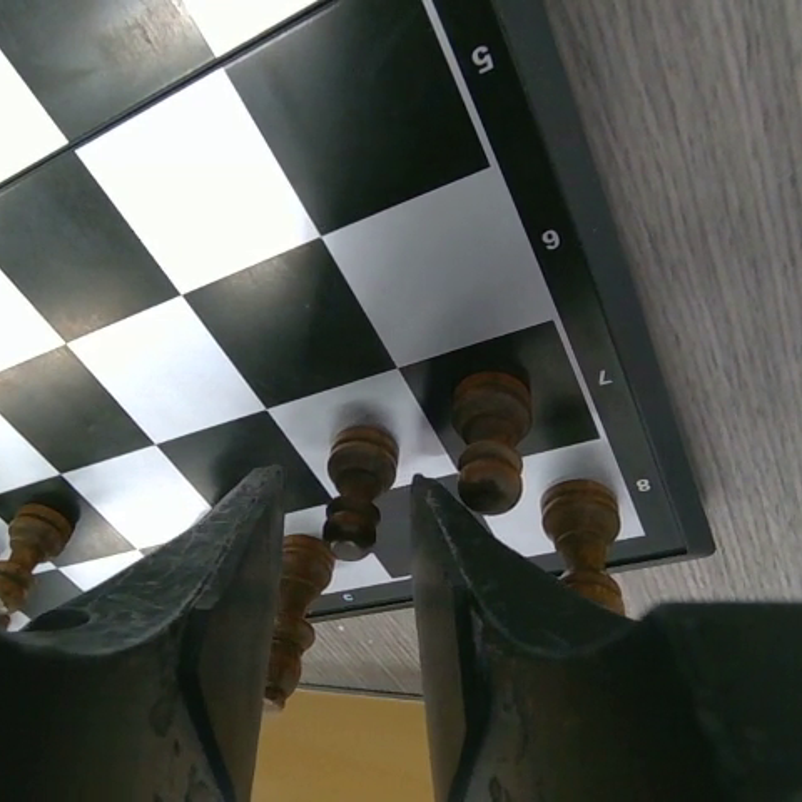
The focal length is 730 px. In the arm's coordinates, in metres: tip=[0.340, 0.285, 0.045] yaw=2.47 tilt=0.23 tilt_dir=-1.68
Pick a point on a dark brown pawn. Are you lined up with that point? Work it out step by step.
Dark brown pawn: pixel (492, 393)
Going straight down, the gripper lands at: (341, 485)
Offset right in the image: about 0.028 m
Offset up in the image: about 0.022 m
Image right, in the arm's axes = (cos(yaw), sin(yaw)) = (cos(2.47), sin(2.47)) = (-0.783, 0.622)
Image up, in the arm's axes = (-sin(yaw), cos(yaw)) = (-0.622, -0.783)
Move = offset right * image right + offset up * image up = 0.028 * (-0.783, 0.622) + 0.022 * (-0.622, -0.783) = (-0.036, 0.000) m
New position = tip + move = (0.340, 0.285) + (-0.036, 0.000) = (0.304, 0.285) m
Length of the move = sqrt((-0.036)^2 + 0.000^2) = 0.036 m
Lined up (within 0.02 m)? 0.036 >= 0.02, so no
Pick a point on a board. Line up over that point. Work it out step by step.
Board: pixel (79, 243)
Going straight down, the gripper lands at: (341, 485)
Offset right in the image: about -0.052 m
Offset up in the image: about 0.046 m
Image right, in the arm's axes = (cos(yaw), sin(yaw)) = (cos(2.47), sin(2.47)) = (-0.783, 0.622)
Image up, in the arm's axes = (-sin(yaw), cos(yaw)) = (-0.622, -0.783)
Move = offset right * image right + offset up * image up = -0.052 * (-0.783, 0.622) + 0.046 * (-0.622, -0.783) = (0.012, -0.068) m
New position = tip + move = (0.340, 0.285) + (0.012, -0.068) = (0.352, 0.217) m
Length of the move = sqrt(0.012^2 + (-0.068)^2) = 0.069 m
Lined up before moving (within 0.02 m)? 0.069 >= 0.02, so no
